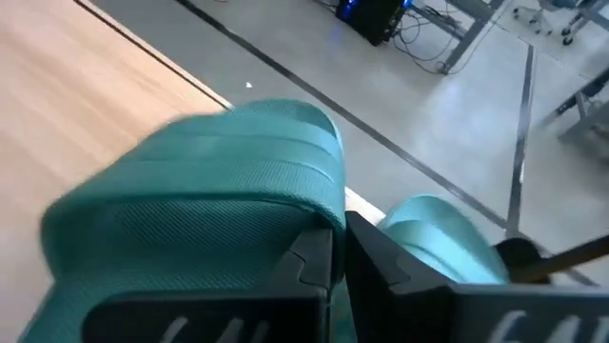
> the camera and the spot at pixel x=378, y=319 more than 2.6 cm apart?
Yes
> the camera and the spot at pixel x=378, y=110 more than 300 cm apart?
No
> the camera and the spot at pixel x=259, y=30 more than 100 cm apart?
Yes
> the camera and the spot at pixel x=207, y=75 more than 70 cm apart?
Yes
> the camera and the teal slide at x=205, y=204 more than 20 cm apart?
No
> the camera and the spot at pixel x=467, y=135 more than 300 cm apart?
No
